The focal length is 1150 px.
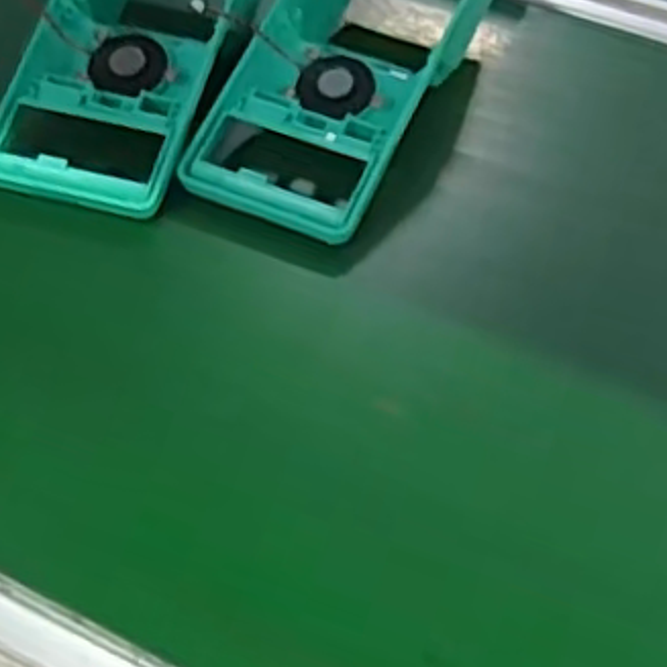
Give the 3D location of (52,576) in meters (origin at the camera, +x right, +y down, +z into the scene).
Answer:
(-0.177, 0.152, 0.732)

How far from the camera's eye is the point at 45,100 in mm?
488

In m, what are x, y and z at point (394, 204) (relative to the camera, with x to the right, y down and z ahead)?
(0.026, -0.055, 0.493)

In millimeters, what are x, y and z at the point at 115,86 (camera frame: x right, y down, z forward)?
(-96, -109, 500)

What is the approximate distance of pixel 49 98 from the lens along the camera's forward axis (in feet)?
1.606

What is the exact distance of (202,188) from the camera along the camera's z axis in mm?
479

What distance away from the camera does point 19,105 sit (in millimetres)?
480

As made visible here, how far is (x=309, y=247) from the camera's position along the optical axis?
0.474m

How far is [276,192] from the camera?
0.475 meters

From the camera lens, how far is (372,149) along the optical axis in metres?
0.479

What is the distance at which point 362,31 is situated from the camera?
0.572 metres

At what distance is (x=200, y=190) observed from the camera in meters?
0.480
